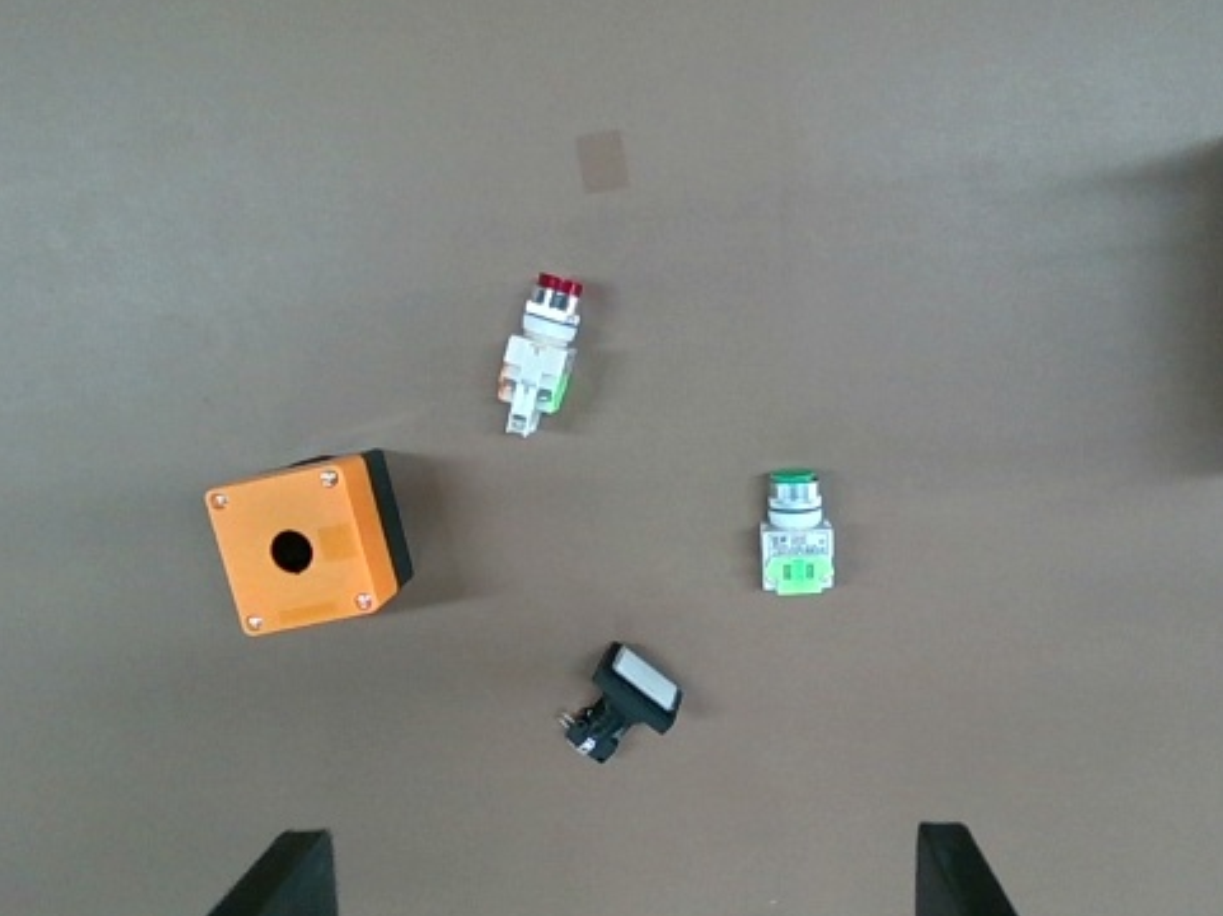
Tell me if the orange box would slide into a 0.14 metres opening without touching the sides. Answer: Yep
